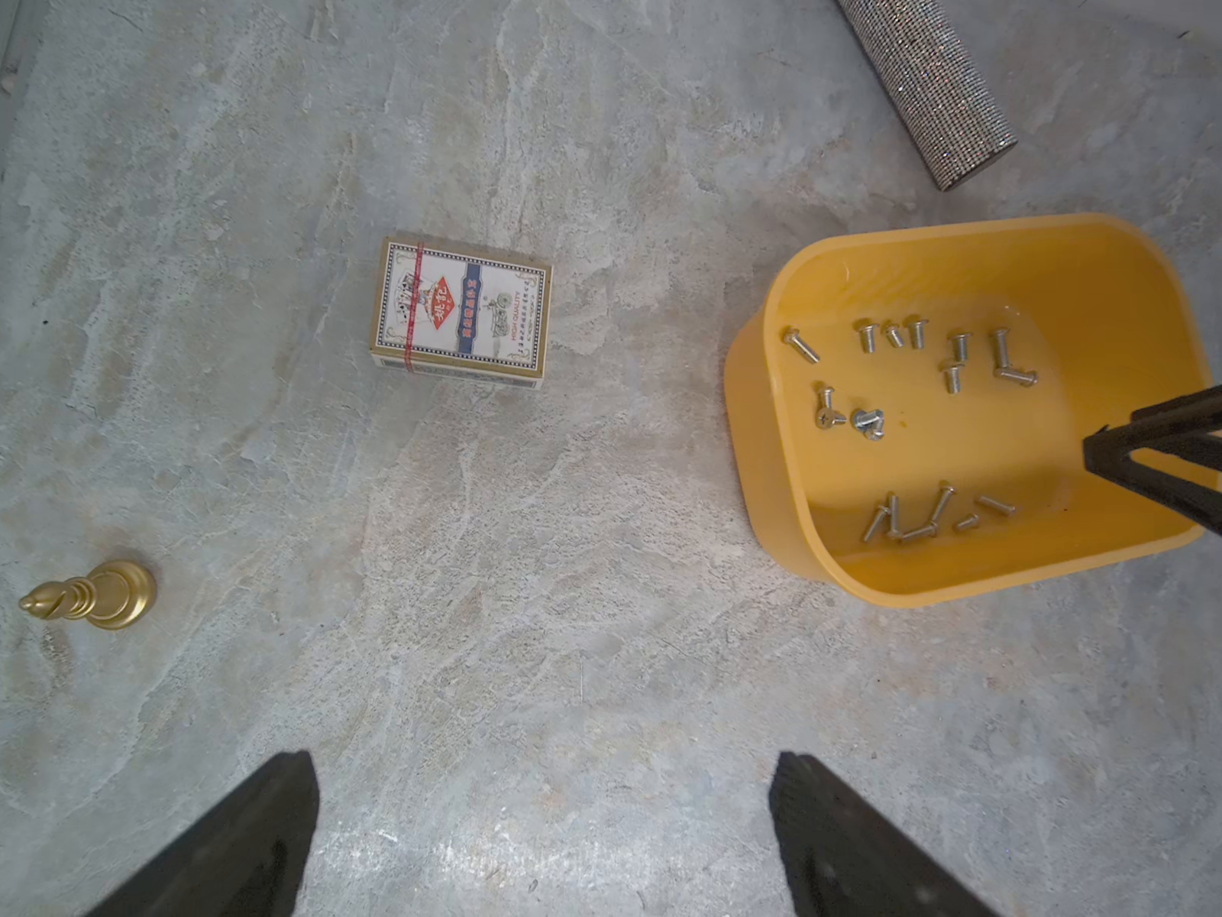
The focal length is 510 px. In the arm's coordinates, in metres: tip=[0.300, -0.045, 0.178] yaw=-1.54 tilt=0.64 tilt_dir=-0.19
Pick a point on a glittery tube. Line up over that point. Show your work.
Glittery tube: pixel (957, 125)
Going straight down, the gripper lands at: (496, 642)
Gap right in the image ≈ 0.266 m
Gap up in the image ≈ 0.274 m
Image right, in the arm's axes = (cos(yaw), sin(yaw)) = (cos(-1.54), sin(-1.54)) = (0.031, -1.000)
Image up, in the arm's axes = (-sin(yaw), cos(yaw)) = (1.000, 0.031)
Move = gap right × image right + gap up × image up = 0.266 × (0.031, -1.000) + 0.274 × (1.000, 0.031) = (0.282, -0.258) m
New position = tip + move = (0.300, -0.045) + (0.282, -0.258) = (0.582, -0.303) m
Length of the move = √(0.282² + (-0.258)²) = 0.382 m
Already lined up (within 0.02 m)? 0.382 ≥ 0.02, so no
